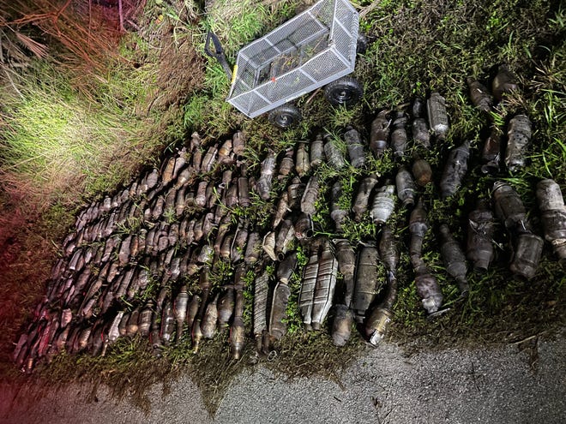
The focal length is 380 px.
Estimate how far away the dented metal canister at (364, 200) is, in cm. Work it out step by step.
Edge pixels: (373, 174), (355, 220)
True size ≈ 38.4 cm
Size in pixels = √((373 − 355)² + (220 − 174)²) = 49 px
Depth = focal length × true size / size in pixels = 380 × 38.4 / 49 = 297.8 cm
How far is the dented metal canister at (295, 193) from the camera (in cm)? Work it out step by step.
Edge pixels: (299, 177), (290, 208)
True size ≈ 27.9 cm
Size in pixels = √((299 − 290)² + (208 − 177)²) = 32 px
Depth = focal length × true size / size in pixels = 380 × 27.9 / 32 = 331.3 cm
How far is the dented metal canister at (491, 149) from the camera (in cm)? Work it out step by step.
Edge pixels: (493, 126), (490, 173)
True size ≈ 31.9 cm
Size in pixels = √((493 − 490)² + (173 − 126)²) = 47 px
Depth = focal length × true size / size in pixels = 380 × 31.9 / 47 = 257.9 cm
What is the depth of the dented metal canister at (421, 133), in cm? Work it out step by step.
Edge pixels: (421, 117), (425, 148)
True size ≈ 23.4 cm
Size in pixels = √((425 − 421)² + (148 − 117)²) = 31 px
Depth = focal length × true size / size in pixels = 380 × 23.4 / 31 = 286.8 cm
